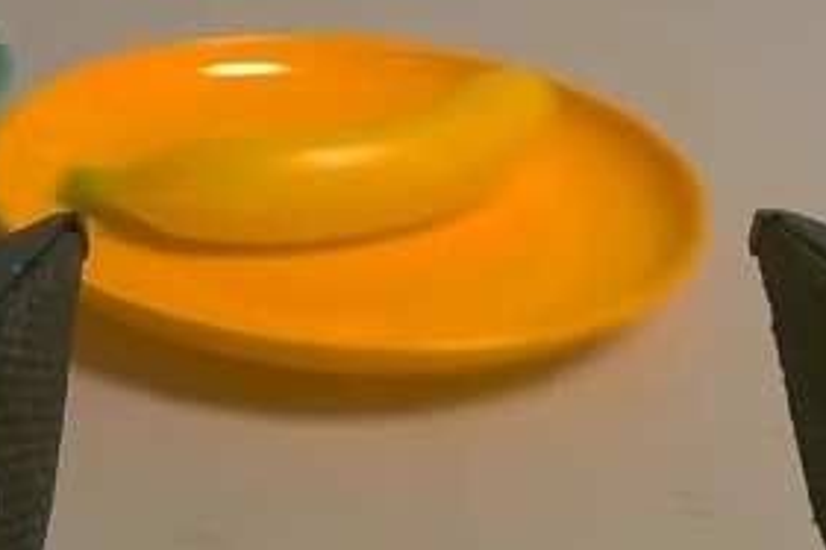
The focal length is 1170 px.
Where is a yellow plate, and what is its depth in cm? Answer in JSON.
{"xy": [595, 230], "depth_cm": 31.7}
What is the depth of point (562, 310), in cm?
27.2
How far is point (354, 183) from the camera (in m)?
0.300
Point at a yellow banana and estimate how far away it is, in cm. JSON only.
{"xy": [392, 172], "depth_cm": 30.4}
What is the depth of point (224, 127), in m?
0.361
